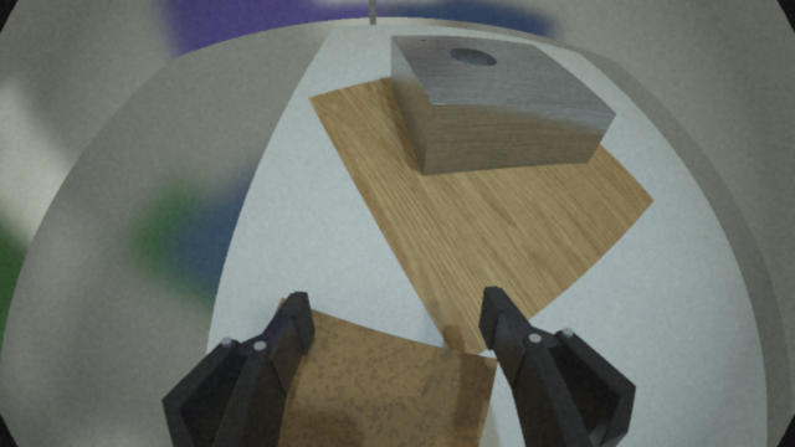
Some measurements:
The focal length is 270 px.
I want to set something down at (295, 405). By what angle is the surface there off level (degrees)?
0 degrees
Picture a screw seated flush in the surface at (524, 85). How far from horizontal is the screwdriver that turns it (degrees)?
90 degrees
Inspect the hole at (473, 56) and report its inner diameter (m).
0.054 metres
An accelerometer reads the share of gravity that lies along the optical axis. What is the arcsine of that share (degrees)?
56 degrees
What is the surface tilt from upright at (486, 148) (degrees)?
0 degrees
